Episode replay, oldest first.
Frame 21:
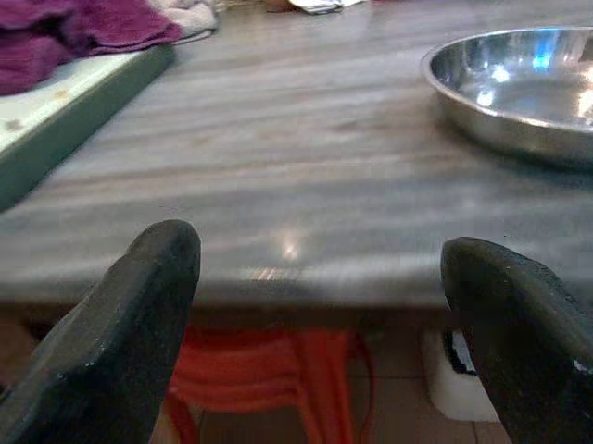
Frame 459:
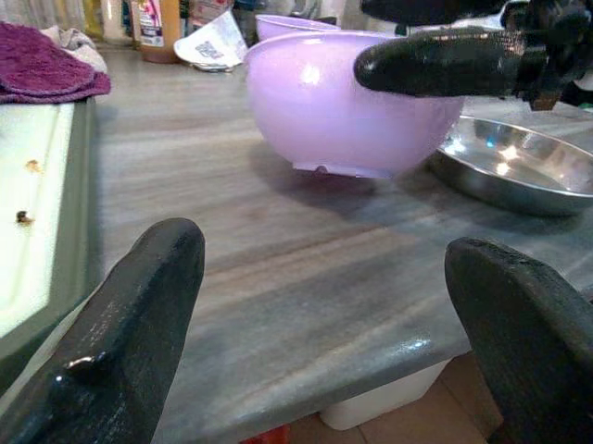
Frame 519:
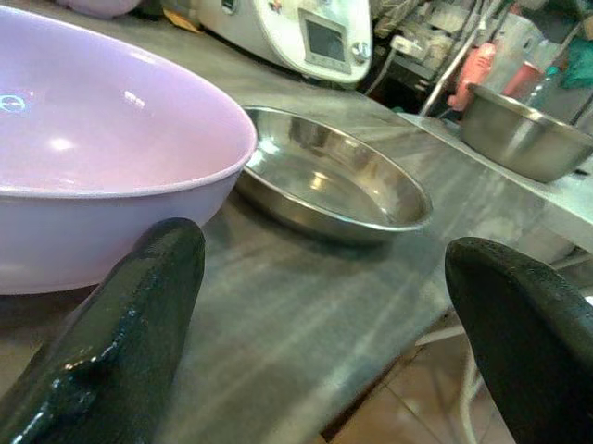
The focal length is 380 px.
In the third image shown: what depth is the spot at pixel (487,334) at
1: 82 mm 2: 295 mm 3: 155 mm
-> 1
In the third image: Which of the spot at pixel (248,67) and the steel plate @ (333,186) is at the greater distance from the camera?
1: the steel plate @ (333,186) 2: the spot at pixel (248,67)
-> 2
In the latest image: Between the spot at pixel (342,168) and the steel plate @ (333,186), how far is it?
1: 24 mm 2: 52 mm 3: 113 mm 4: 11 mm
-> 1
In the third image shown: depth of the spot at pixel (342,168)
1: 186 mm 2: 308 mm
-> 2
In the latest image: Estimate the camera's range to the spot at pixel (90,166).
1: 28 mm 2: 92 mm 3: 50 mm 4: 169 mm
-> 4
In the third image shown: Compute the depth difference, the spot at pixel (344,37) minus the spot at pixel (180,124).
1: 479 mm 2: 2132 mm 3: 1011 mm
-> 1
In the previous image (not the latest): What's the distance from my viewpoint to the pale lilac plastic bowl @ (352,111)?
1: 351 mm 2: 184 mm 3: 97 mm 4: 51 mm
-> 2
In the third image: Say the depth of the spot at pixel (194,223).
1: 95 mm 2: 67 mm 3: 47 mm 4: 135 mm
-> 1
